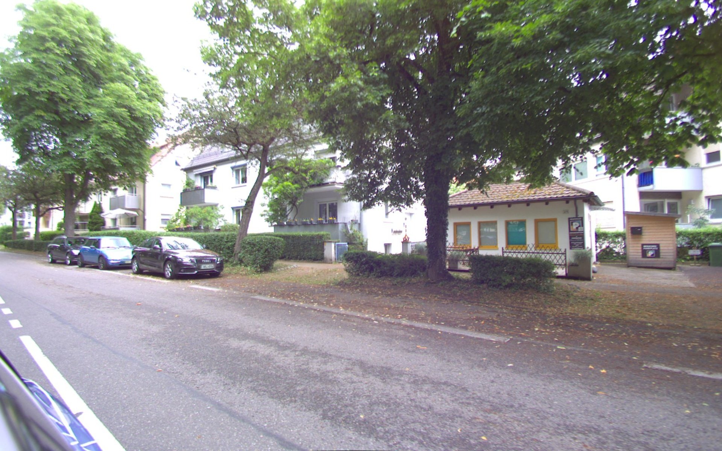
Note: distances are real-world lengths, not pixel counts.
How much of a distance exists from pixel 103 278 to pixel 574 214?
17465mm

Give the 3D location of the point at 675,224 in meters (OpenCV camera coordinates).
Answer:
(12.21, 0.01, 14.29)

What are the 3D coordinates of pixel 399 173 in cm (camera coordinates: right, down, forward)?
(137, -152, 1155)

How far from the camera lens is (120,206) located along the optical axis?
117 ft

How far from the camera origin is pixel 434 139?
7.86m

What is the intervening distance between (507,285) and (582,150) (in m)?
4.30

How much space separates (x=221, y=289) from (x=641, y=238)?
51.7 ft

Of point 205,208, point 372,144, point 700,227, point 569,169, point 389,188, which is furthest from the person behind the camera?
point 205,208

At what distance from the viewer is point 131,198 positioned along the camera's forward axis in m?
35.2

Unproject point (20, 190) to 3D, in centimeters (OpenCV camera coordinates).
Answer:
(-2802, -275, 3140)

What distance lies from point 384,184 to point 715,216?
58.8 ft

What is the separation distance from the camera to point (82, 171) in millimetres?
26351

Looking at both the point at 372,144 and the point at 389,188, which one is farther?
the point at 389,188

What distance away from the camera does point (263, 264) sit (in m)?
14.0

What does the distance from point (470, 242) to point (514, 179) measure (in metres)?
4.27

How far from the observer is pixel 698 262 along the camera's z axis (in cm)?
1599

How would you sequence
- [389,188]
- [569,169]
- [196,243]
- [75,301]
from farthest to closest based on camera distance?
[196,243] > [389,188] > [569,169] > [75,301]

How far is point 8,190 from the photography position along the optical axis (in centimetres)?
3195

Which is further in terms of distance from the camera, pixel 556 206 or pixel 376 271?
pixel 556 206

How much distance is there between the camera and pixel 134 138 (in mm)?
24487

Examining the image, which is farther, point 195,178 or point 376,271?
point 195,178

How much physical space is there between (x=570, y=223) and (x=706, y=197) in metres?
10.3

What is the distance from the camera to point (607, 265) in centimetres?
1585
